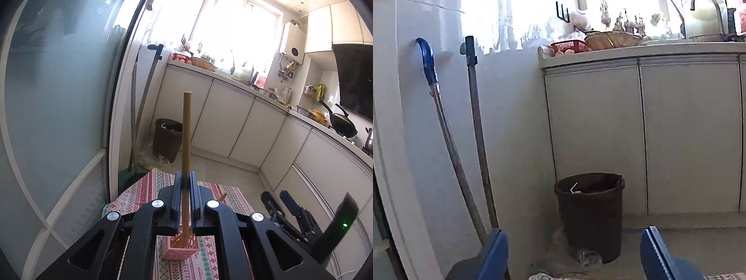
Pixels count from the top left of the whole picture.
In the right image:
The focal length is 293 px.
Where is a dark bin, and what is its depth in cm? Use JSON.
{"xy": [591, 215], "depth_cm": 99.0}
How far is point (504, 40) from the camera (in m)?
0.921
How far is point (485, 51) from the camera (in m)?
0.822
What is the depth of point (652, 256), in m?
0.098
